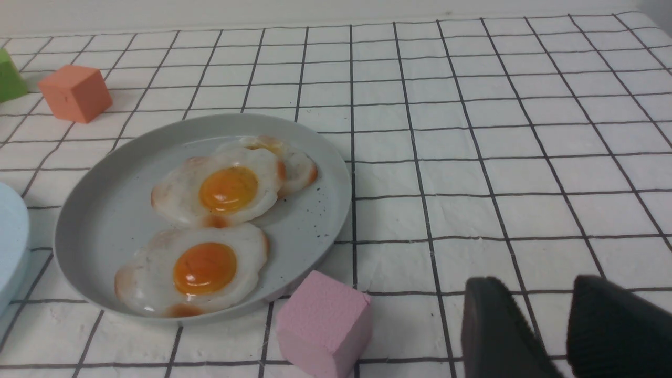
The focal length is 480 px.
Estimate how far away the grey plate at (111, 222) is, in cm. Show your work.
True span ≈ 18.3 cm
Edge pixels: (54, 241), (351, 197)
Span in the image = √((351 - 54)² + (241 - 197)²) = 300 px
Distance = focal length × true span / span in the image = 480 × 18.3 / 300 = 29.3 cm
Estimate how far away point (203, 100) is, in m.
0.436
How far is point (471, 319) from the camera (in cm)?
9.5
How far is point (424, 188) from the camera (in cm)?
33.3
